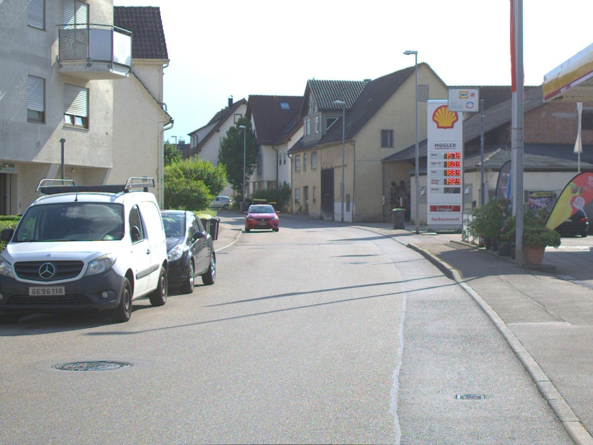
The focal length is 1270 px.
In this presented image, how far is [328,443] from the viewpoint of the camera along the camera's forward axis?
27.3 feet

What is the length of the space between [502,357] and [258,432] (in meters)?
4.93

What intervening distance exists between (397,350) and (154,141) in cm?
4227

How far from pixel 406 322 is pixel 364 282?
8.74 m

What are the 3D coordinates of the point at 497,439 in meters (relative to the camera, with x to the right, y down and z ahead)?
(1.32, 1.41, 8.31)

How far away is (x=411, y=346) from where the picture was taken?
551 inches

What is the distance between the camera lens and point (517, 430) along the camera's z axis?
8795 mm

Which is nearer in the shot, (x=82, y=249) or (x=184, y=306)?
(x=82, y=249)

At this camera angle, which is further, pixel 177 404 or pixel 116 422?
pixel 177 404

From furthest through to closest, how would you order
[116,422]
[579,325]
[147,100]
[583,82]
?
[147,100]
[583,82]
[579,325]
[116,422]

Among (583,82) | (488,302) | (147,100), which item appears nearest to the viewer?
(488,302)

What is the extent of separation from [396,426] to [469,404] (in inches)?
47.8

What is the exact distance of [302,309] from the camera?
18965 mm

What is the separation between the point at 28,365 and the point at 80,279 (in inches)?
161

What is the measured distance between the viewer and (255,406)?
9.80 metres

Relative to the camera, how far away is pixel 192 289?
22186mm

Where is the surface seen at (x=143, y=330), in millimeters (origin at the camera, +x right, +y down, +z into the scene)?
(-1918, 1340, 15924)

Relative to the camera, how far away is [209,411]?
953 centimetres

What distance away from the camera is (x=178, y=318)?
17701 mm

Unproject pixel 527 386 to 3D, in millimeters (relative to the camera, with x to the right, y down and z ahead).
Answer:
(1970, 1391, 10825)

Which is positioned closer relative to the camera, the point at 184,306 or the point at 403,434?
the point at 403,434

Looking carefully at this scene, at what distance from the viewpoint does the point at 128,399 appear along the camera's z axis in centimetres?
1015

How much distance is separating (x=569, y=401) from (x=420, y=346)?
4252 millimetres
